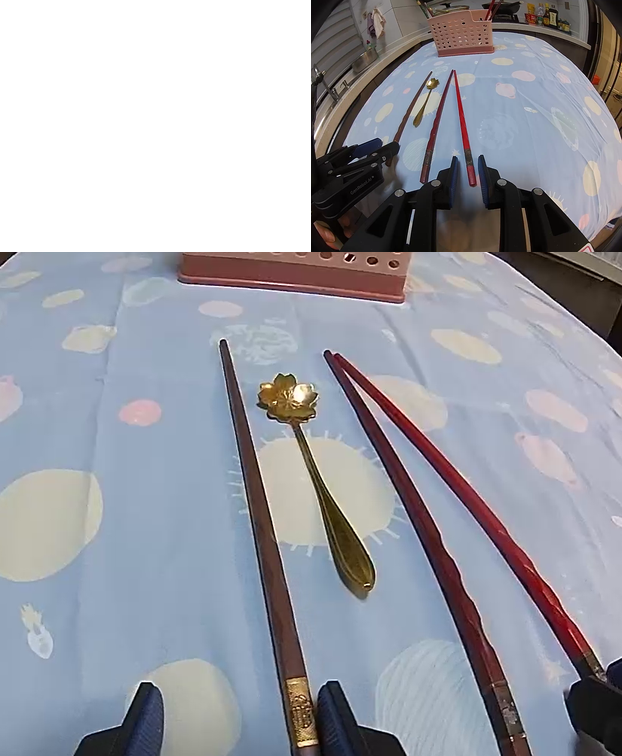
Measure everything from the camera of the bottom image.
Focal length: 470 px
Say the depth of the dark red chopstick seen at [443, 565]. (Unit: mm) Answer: 162 mm, roughly.
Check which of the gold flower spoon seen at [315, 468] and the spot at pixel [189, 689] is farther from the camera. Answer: Looks like the gold flower spoon seen at [315, 468].
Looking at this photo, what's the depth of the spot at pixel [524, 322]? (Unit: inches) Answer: About 15.8 in.
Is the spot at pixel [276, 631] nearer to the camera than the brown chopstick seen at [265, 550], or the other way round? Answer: The spot at pixel [276, 631] is in front.
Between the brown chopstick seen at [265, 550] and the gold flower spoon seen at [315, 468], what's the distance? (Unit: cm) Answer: Estimated: 4.9 cm.
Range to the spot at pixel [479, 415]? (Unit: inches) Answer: I'd estimate 9.7 in.
